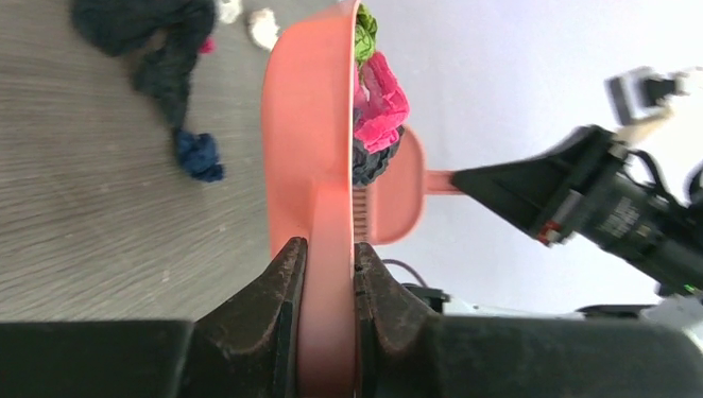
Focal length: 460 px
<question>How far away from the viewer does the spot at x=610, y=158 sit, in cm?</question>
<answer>35.3</answer>
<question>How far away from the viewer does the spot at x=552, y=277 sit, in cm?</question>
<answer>83.7</answer>
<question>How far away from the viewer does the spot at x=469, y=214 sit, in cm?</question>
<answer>85.1</answer>
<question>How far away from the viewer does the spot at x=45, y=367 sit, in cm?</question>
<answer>3.1</answer>
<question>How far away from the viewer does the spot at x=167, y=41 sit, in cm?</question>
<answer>26.5</answer>
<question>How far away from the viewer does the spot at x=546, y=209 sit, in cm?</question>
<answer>37.2</answer>
